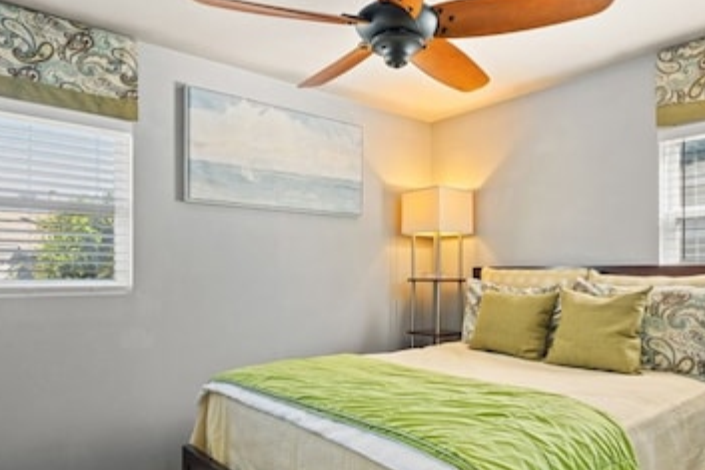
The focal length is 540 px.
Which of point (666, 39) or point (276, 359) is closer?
point (666, 39)

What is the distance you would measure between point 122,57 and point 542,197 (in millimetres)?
2627

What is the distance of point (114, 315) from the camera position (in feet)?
9.39

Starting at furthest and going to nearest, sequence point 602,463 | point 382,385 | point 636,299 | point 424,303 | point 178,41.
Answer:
point 424,303
point 178,41
point 636,299
point 382,385
point 602,463

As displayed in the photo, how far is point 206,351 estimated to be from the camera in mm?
3162

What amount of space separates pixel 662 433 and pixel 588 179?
184cm

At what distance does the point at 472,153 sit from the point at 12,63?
2882mm

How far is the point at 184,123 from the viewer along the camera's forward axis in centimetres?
318

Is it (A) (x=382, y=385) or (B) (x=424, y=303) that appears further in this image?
(B) (x=424, y=303)

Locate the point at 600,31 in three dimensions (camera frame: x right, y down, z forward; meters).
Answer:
(1.27, -1.03, 2.83)

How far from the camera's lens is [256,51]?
3.17 m

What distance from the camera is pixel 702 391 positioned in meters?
2.19

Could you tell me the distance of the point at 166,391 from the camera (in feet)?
9.82

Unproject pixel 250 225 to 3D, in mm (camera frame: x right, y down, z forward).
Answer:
(-623, -48, 3399)

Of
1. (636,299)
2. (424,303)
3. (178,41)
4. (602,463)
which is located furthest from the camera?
(424,303)

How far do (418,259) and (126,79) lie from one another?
2.40m

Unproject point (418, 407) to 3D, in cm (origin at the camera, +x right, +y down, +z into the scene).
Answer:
(22, 58, 178)

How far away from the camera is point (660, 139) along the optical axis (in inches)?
120

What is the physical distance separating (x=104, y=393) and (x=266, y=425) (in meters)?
1.26

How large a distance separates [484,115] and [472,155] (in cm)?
30

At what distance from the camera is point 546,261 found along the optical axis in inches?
140

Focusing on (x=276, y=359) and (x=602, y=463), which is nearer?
(x=602, y=463)

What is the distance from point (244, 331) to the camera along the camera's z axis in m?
3.32
